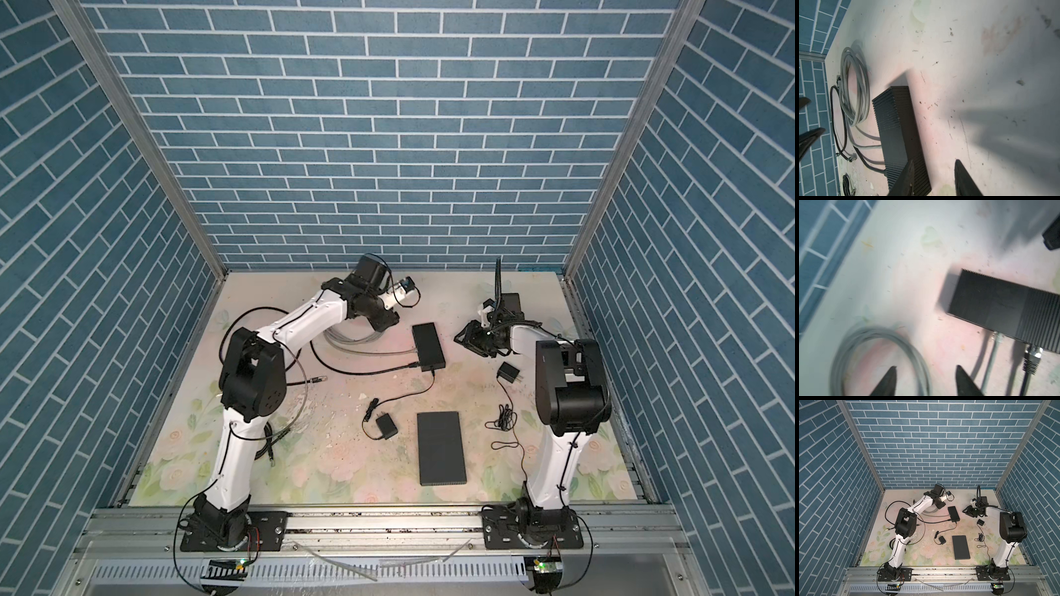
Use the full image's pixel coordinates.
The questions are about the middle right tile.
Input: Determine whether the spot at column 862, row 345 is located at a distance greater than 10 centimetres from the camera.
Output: Yes
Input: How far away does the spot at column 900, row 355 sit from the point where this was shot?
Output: About 18.3 centimetres
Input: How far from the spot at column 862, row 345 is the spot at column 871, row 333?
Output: About 2.6 centimetres
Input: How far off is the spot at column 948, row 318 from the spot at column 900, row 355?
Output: About 10.2 centimetres
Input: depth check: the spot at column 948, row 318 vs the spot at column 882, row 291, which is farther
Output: The spot at column 882, row 291
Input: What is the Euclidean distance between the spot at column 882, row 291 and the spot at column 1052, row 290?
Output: About 27.7 centimetres
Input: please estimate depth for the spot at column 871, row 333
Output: About 19.9 centimetres
